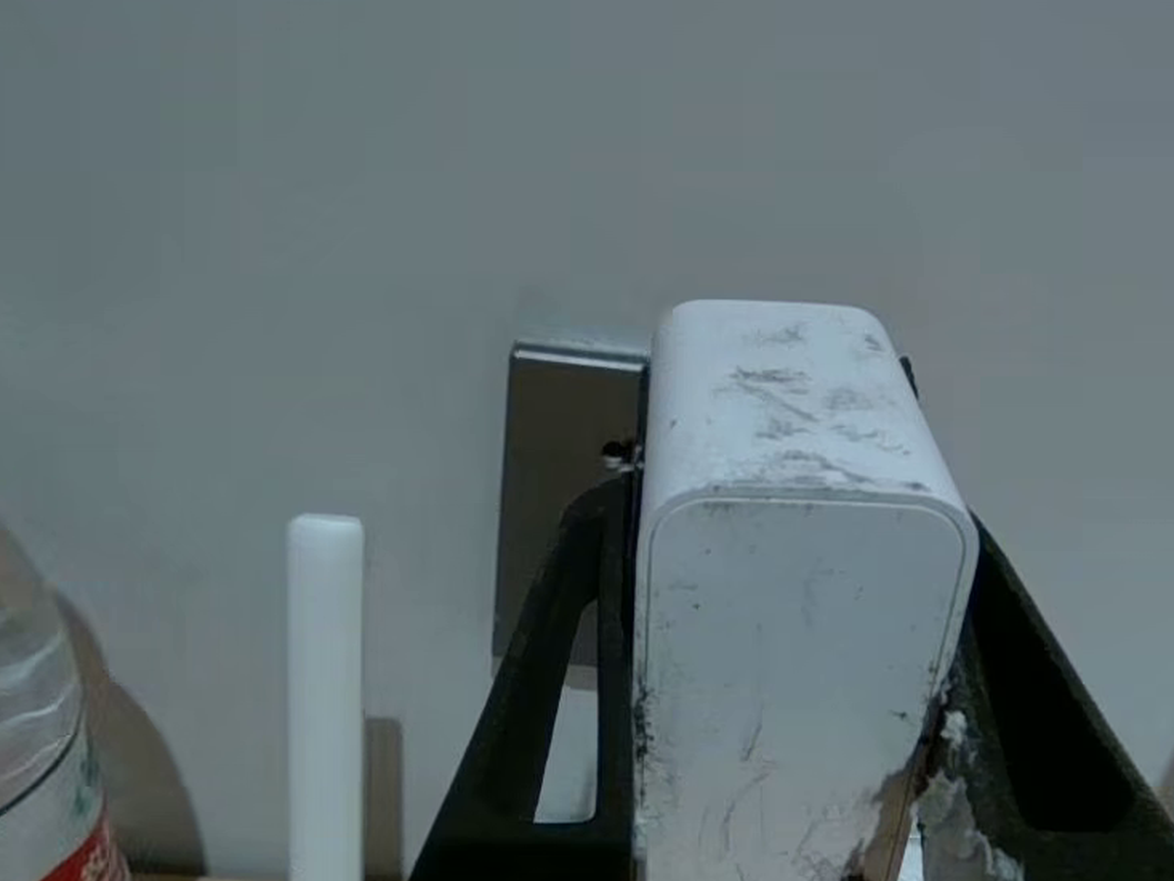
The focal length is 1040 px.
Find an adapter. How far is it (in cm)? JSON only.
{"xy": [793, 655], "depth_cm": 9.4}
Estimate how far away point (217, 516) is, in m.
0.267
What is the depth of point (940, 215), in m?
0.244
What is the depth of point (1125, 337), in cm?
25.6
